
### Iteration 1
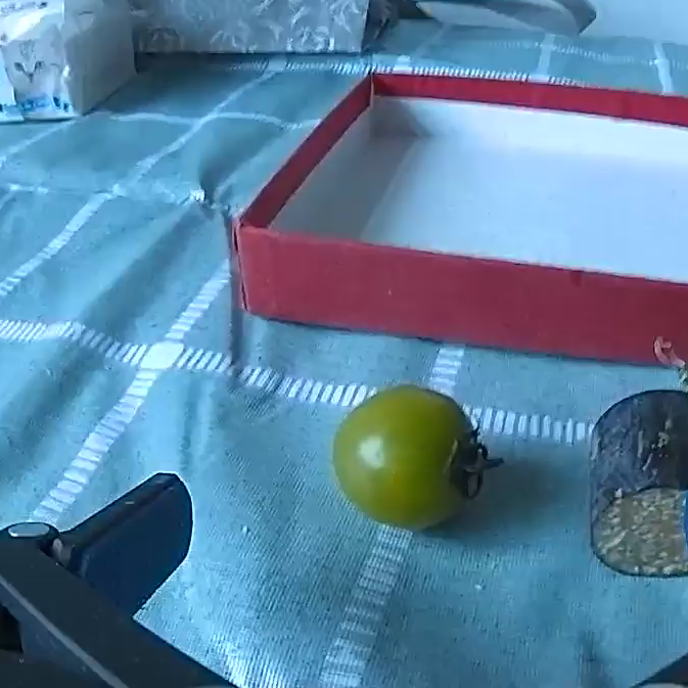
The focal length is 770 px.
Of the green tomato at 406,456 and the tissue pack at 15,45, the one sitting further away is the tissue pack.

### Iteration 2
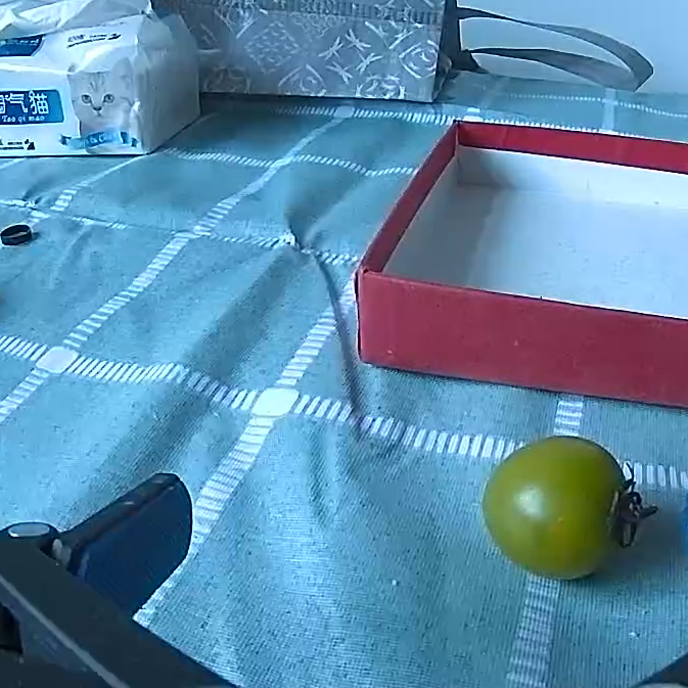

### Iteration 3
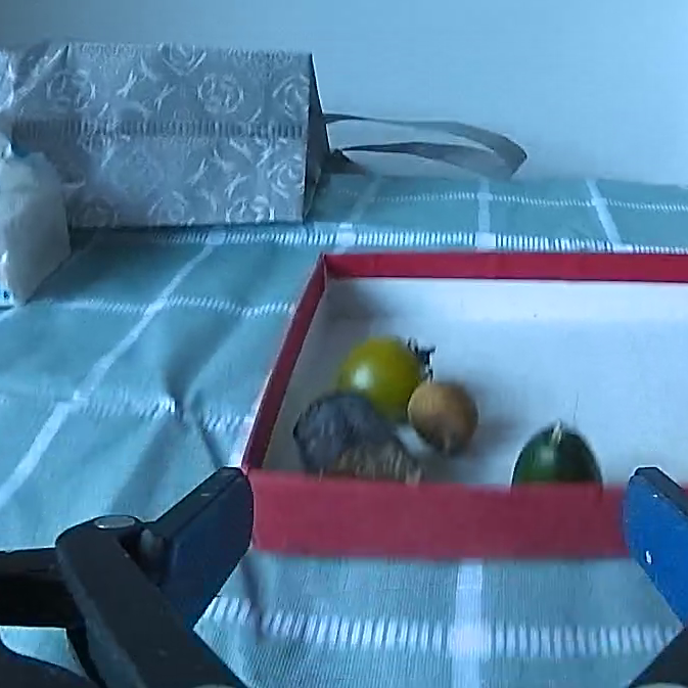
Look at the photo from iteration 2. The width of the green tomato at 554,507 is 35 millimeters.
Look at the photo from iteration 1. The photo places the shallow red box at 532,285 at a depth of 228 millimeters.
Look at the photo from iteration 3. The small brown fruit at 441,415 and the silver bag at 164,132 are 332 millimeters apart.
